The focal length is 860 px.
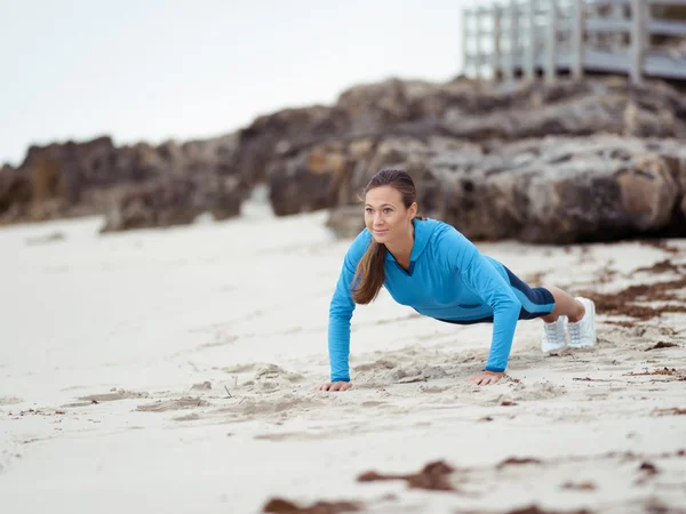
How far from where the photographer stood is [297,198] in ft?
50.5

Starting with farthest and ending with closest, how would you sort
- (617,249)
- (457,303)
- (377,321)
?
(617,249) > (377,321) > (457,303)

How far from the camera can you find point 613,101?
16141 mm

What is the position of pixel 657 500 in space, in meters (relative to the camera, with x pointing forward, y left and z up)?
(2.21, -0.81, -0.63)

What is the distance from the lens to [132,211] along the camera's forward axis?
16781mm

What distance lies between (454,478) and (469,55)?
2466cm

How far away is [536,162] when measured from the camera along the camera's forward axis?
10.0 m

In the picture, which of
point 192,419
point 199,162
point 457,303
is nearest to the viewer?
point 192,419

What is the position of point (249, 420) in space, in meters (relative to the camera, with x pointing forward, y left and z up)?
(3.51, 0.38, -0.67)

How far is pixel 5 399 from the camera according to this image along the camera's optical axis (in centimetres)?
462

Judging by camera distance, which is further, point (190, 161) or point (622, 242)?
point (190, 161)

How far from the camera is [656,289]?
21.9 feet

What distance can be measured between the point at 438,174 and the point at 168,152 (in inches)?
656

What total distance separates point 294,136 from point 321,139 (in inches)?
105

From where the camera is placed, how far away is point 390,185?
4098 millimetres

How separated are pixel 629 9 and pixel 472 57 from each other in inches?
205

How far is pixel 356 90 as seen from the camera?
79.7 feet

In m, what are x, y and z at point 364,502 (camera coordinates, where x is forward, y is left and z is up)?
(2.39, -0.06, -0.68)

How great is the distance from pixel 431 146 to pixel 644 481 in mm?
12811

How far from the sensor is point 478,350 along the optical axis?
17.2 ft

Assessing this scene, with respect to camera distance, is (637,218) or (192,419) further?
(637,218)

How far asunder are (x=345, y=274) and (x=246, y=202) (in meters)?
13.7

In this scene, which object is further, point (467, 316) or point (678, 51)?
point (678, 51)
